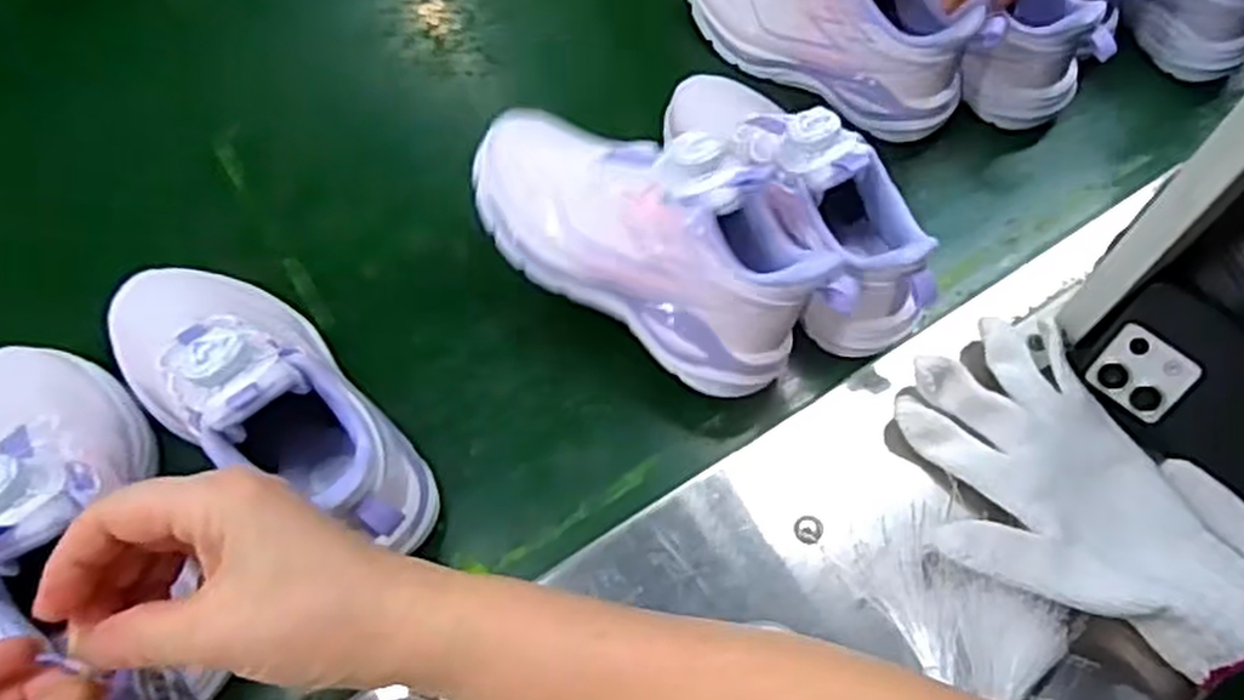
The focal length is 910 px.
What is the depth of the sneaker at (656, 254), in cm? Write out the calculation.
Edges: (490, 125), (795, 331)
Physical size parallel to the image plane ≈ 19.9 cm
Size in the image = √((795 − 490)² + (331 − 125)²) = 368 px
Depth = focal length × physical size ÷ size in the image = 910 × 19.9 ÷ 368 = 49.2 cm
